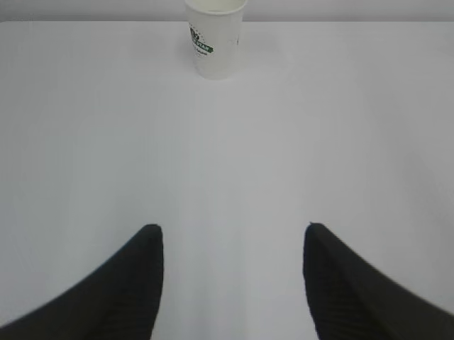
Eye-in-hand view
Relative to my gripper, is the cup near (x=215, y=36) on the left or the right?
left
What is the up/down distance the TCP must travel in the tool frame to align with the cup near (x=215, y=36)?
5.7 centimetres up
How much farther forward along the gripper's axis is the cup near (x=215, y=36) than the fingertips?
roughly 39.8 centimetres
